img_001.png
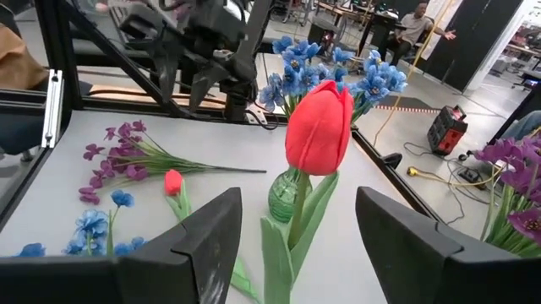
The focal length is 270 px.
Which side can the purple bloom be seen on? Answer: right
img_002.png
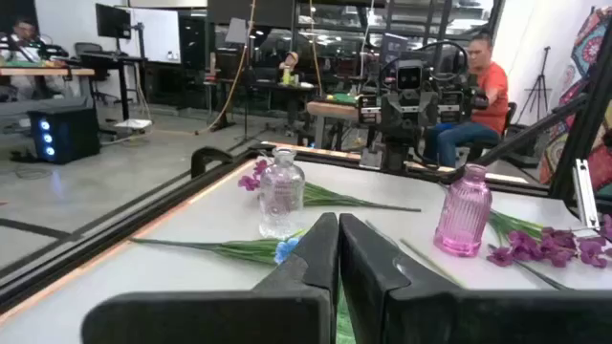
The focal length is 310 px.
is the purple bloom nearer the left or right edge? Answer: right
